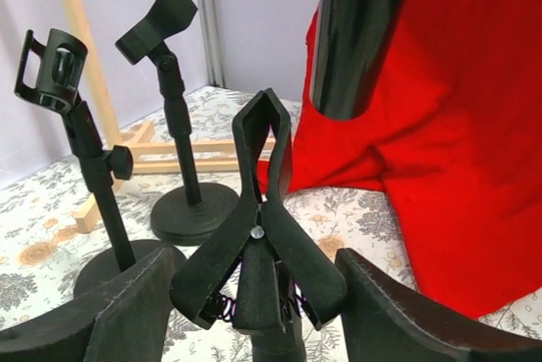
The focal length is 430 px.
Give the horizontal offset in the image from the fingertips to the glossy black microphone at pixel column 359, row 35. right: 4.3 cm
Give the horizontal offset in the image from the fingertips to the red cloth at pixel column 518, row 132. right: 27.8 cm
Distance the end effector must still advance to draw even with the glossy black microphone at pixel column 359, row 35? 8.9 cm
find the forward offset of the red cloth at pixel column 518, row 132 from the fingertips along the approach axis 26.9 cm
